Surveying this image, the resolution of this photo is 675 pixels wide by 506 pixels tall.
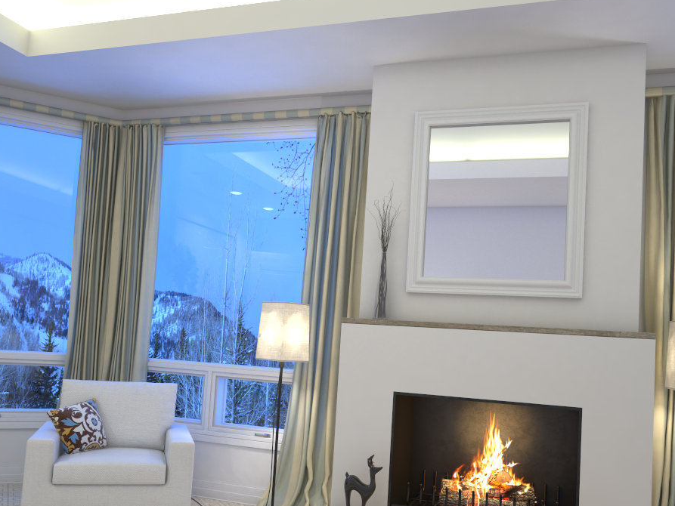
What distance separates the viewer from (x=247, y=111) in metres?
4.33

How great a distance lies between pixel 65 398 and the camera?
364cm

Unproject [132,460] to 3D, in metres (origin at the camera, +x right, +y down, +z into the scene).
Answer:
(-1.03, 1.04, 3.29)

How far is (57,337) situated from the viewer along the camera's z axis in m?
4.37

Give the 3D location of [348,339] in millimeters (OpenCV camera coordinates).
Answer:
(54, 441, 3391)

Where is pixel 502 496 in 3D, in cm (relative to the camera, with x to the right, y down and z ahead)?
(82, 121, 327)

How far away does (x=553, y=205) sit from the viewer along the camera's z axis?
325 centimetres

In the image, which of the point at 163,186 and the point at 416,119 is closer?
the point at 416,119

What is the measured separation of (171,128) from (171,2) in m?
1.02

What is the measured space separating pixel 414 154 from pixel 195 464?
7.58ft

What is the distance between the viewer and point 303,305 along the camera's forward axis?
3664mm

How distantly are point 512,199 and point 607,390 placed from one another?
3.28ft

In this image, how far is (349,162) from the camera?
3956mm

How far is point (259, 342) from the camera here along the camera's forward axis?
12.0 ft

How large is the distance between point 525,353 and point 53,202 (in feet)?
10.4

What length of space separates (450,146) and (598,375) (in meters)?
1.33

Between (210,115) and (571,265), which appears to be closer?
(571,265)

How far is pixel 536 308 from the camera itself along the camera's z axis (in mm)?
3216

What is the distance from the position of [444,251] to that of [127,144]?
2355 millimetres

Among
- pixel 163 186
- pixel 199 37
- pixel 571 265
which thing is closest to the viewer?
pixel 571 265

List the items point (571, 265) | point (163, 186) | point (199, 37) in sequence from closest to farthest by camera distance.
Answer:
point (571, 265)
point (199, 37)
point (163, 186)

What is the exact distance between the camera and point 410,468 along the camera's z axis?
364 centimetres

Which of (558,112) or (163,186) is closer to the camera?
(558,112)
